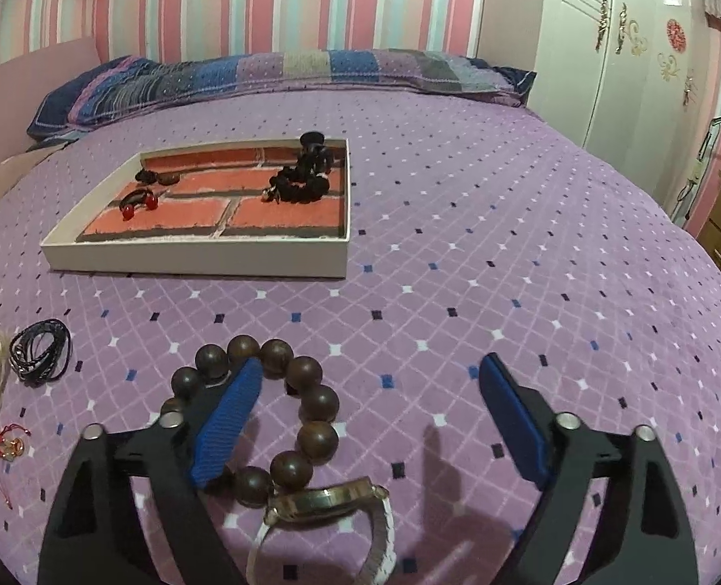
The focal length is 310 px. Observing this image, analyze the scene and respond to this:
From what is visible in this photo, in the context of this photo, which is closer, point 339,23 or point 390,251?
point 390,251

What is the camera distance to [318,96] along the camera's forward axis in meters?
0.760

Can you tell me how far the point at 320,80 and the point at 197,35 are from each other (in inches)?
40.09

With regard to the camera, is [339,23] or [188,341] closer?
[188,341]

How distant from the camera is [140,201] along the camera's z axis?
298 millimetres

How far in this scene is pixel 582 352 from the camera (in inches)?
7.02

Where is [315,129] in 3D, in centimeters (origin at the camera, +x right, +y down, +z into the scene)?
(-8.2, -29.1, 49.5)

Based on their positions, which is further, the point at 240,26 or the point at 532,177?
the point at 240,26

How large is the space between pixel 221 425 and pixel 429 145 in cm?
50.5

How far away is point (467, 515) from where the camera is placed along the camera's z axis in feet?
0.364

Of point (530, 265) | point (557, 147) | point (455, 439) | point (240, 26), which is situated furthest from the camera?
point (240, 26)

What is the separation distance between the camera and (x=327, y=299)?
0.705 ft

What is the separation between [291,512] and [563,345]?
0.198 meters

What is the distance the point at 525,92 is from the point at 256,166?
3.851 feet

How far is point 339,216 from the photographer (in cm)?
29.2

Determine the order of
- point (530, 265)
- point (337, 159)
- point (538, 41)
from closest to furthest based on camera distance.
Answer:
1. point (530, 265)
2. point (337, 159)
3. point (538, 41)

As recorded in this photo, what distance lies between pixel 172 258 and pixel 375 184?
23.8 cm

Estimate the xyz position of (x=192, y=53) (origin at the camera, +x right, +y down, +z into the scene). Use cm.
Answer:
(-92.9, -128.1, 110.9)

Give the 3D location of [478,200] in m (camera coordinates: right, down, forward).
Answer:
(0.139, -0.107, 0.334)

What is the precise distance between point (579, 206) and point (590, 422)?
1.148ft

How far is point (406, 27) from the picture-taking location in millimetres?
1162

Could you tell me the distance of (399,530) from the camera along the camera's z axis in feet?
0.355

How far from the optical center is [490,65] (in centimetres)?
115.6
